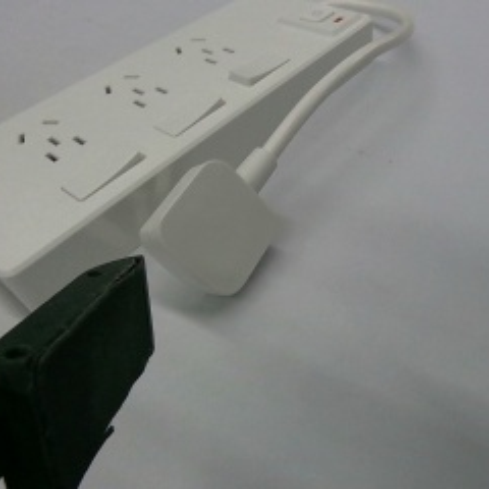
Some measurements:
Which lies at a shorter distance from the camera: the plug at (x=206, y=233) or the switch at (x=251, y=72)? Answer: The plug is in front.
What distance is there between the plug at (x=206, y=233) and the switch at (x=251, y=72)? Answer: roughly 9.7 centimeters
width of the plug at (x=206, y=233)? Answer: The plug at (x=206, y=233): about 3.6 centimeters.
